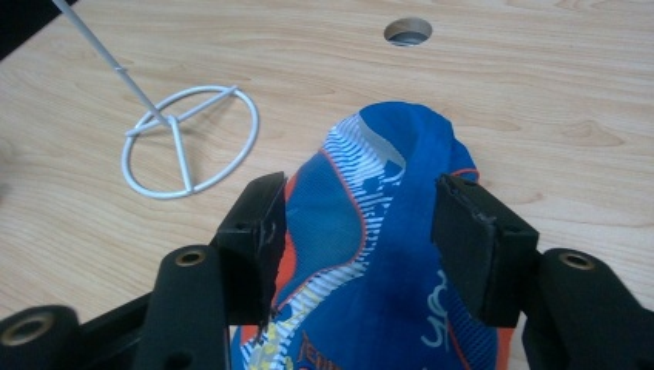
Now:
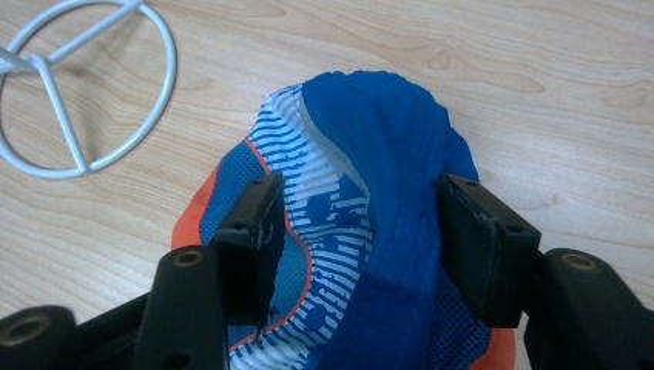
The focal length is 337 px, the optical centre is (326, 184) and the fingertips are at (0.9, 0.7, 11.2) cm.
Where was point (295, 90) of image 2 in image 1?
[355, 116]
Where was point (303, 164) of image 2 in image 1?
[358, 162]
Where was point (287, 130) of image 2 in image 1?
[348, 143]
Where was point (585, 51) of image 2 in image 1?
[544, 105]
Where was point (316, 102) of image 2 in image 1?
[370, 115]
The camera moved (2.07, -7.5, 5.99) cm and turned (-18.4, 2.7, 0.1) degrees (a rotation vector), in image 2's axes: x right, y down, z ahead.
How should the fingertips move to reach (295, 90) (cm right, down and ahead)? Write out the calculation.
In image 1: (355, 116)
Lens distortion: small
Corrected for the turn = (355, 116) rotated by (18.4, -2.7, -0.1) degrees = (341, -9)
Disparity in y = -9 − 90 = -99 px
Pixels from centre = -9 − 184 = -193 px
Depth = (focal length × move down − pixels from centre × move ahead) ÷ disparity = (337 × (-7.5) − (-193) × 5.99) ÷ (-99) = (-2527.5 − (-1156.07)) ÷ (-99) = -1371.43 ÷ (-99) = 13.9 cm
Right of the camera = (x − centre x) × depth ÷ focal length = (295 − 326) × 13.9 ÷ 337 = -1.3 cm
Down from the camera = (y − centre y) × depth ÷ focal length = (90 − 184) × 13.9 ÷ 337 = -3.9 cm
From the fingertips = (right, down, depth) − fingertips = (-1.3, -3.9, 13.9) − (0.9, 0.7, 11.2) = (-2.2, -4.6, 2.7) cm
Between the fingers? no
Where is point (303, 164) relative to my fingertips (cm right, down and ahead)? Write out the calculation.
In image 1: (358, 162)
Lens distortion: small
Corrected for the turn = (358, 162) rotated by (18.4, -2.7, -0.1) degrees = (344, 47)
Disparity in y = 47 − 164 = -117 px
Pixels from centre = 47 − 184 = -137 px
Depth = (focal length × move down − pixels from centre × move ahead) ÷ disparity = (337 × (-7.5) − (-137) × 5.99) ÷ (-117) = (-2527.5 − (-820.63)) ÷ (-117) = -1706.87 ÷ (-117) = 14.6 cm
Right of the camera = (x − centre x) × depth ÷ focal length = (303 − 326) × 14.6 ÷ 337 = -1.0 cm
Down from the camera = (y − centre y) × depth ÷ focal length = (164 − 184) × 14.6 ÷ 337 = -0.9 cm
From the fingertips = (right, down, depth) − fingertips = (-1.0, -0.9, 14.6) − (0.9, 0.7, 11.2) = (-1.9, -1.6, 3.4) cm
Between the fingers? no
